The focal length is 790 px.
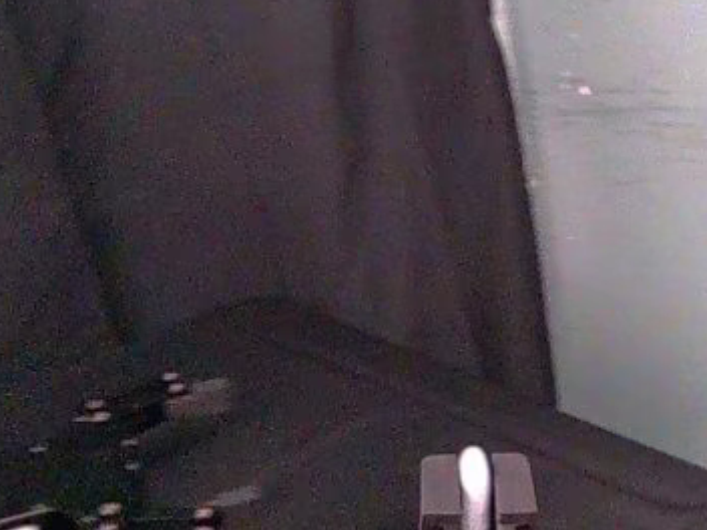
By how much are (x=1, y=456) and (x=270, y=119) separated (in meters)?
0.54

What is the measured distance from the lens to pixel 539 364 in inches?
39.32

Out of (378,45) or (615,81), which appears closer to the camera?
(615,81)

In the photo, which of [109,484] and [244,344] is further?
[244,344]

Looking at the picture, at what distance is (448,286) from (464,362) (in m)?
0.10

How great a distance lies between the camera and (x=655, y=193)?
812mm

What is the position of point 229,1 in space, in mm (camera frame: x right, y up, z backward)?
(-131, 281, -830)

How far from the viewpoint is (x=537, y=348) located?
988mm

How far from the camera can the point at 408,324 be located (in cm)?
100.2

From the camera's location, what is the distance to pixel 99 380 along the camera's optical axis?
817mm

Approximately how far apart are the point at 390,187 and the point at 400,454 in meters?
0.42

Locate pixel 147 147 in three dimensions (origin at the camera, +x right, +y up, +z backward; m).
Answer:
(-0.216, 0.125, -0.846)

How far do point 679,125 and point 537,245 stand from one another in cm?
24.9

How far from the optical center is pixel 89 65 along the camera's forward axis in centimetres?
79.4

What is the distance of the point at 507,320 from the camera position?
3.195ft

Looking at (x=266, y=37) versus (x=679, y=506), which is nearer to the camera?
(x=679, y=506)

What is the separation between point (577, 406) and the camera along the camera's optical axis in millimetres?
1024

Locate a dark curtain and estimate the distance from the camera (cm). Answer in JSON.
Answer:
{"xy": [179, 1], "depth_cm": 81.3}
